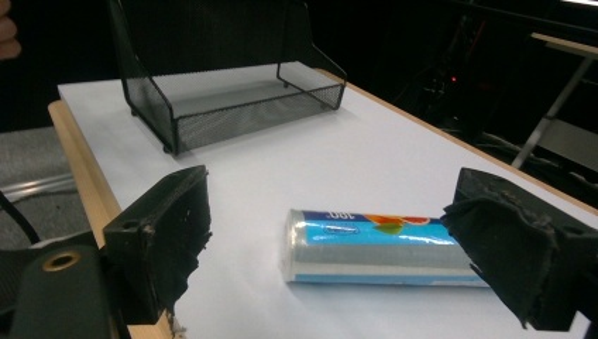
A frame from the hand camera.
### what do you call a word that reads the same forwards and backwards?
it's called a palindrome.

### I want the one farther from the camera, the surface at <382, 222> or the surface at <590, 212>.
the surface at <590, 212>

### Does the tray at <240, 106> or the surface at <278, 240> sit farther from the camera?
the tray at <240, 106>

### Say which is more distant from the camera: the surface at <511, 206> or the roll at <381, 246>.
the roll at <381, 246>

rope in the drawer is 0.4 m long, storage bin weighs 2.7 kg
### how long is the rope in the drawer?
0.4 m

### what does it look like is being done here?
probably picking up the wrapped roll

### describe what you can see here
a gripper's two black jaws are on either side of a blue and clear wrapped roll on a white table, with a black mesh holder behind it.

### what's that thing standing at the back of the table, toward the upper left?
it's a black wire mesh holder, like a desk organizer.

